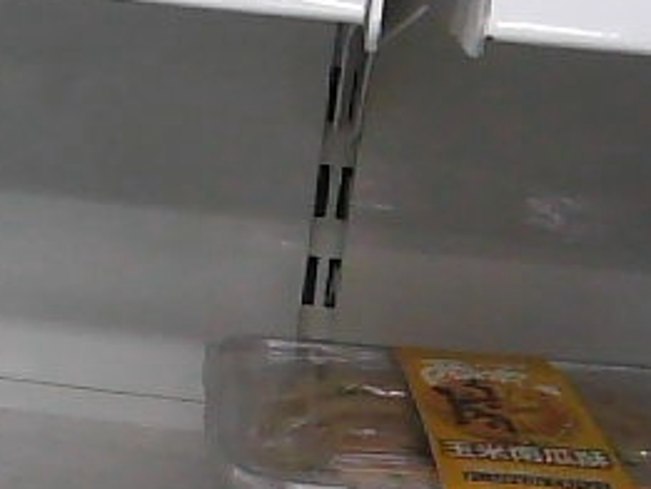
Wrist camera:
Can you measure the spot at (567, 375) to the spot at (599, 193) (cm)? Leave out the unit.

10.8

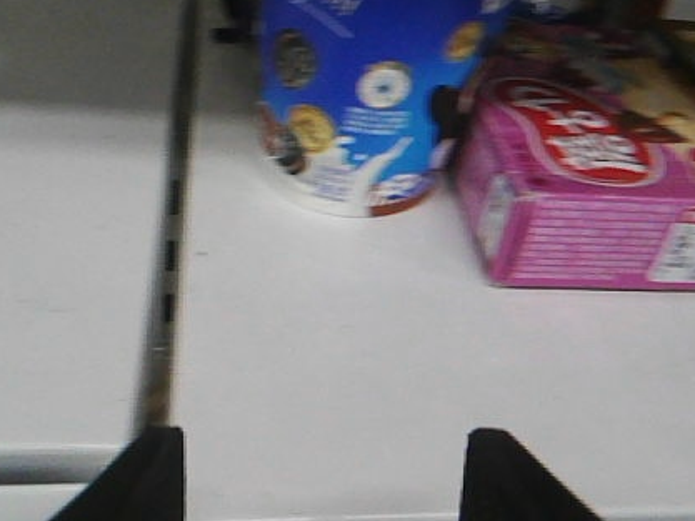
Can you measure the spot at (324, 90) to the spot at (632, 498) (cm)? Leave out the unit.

14.3

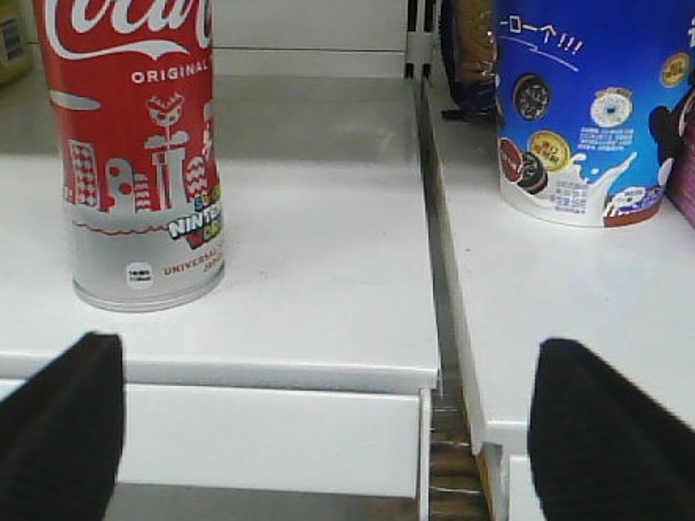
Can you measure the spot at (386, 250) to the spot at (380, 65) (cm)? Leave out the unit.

26.8

